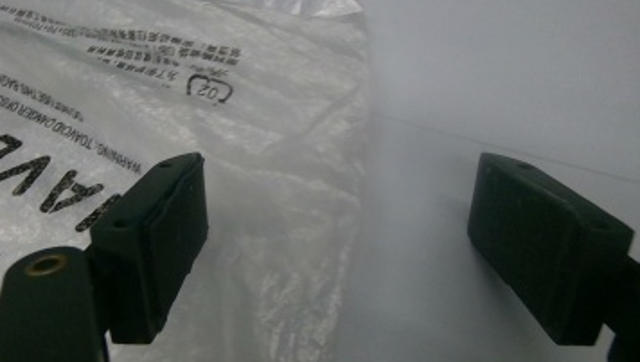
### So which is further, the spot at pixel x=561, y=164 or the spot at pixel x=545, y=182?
the spot at pixel x=561, y=164

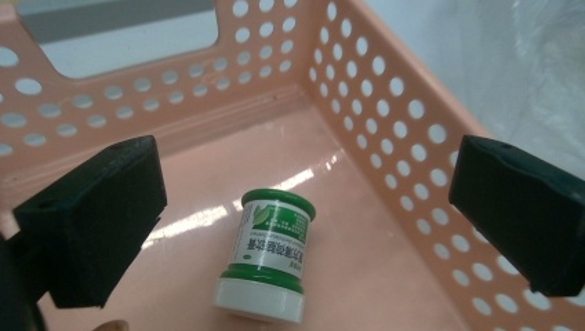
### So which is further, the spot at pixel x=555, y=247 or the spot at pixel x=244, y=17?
the spot at pixel x=244, y=17

